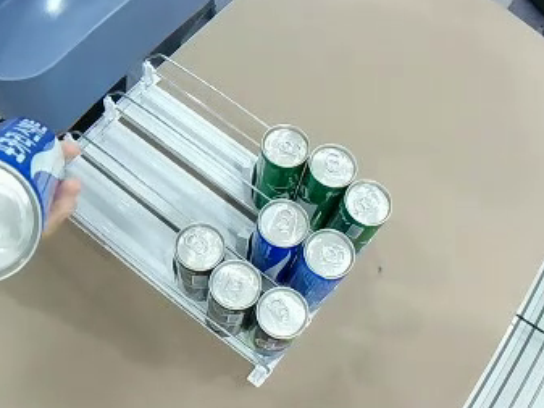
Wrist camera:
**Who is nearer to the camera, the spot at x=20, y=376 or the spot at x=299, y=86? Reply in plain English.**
Looks like the spot at x=20, y=376.

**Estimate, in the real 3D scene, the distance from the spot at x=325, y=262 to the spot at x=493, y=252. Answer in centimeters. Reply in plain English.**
About 31 cm, straight-line.

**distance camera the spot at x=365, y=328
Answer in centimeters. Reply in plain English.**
69 cm or so.

